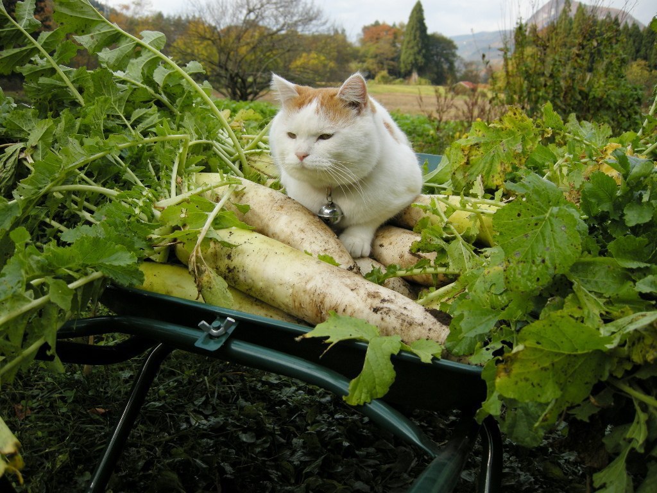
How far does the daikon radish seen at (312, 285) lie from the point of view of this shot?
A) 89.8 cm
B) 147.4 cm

A

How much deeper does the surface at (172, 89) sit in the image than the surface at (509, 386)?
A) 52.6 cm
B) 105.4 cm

A

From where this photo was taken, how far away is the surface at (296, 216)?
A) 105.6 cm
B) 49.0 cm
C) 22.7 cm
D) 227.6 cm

A

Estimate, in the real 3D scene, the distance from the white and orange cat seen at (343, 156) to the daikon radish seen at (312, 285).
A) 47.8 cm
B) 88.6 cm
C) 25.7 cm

C

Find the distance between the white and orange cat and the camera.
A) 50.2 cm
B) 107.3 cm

B

